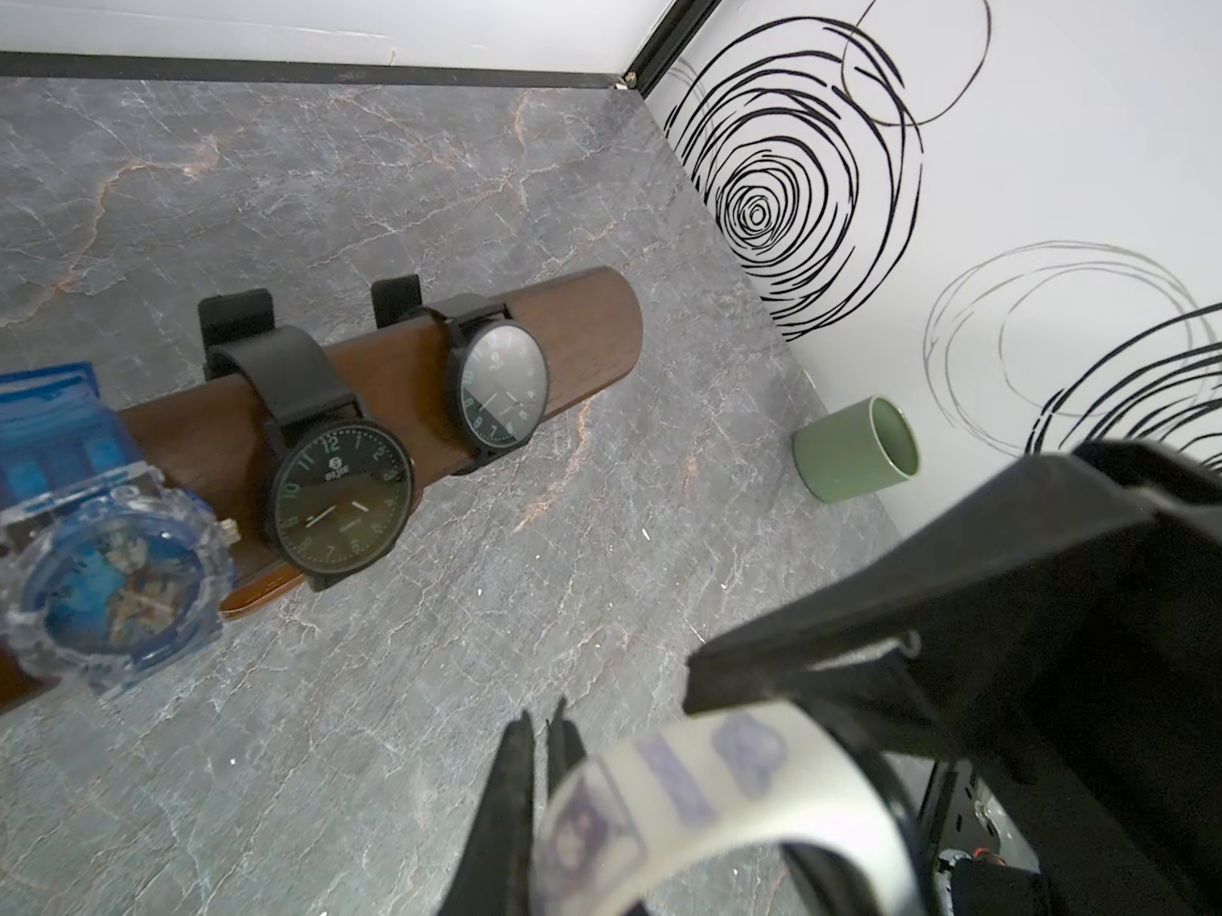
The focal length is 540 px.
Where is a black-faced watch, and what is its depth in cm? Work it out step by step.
Position in the image: (342, 485)
Edge pixels: (260, 291), (365, 567)
Size in the image = √((365 - 260)² + (567 - 291)²) = 295 px
Physical size ≈ 8.3 cm
Depth = focal length × physical size / size in the image = 540 × 8.3 / 295 = 15.2 cm
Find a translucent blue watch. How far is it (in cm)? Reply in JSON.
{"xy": [111, 576], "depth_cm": 10.4}
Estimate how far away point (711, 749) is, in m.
0.066
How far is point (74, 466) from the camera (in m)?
0.103
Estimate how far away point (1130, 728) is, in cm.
10.1
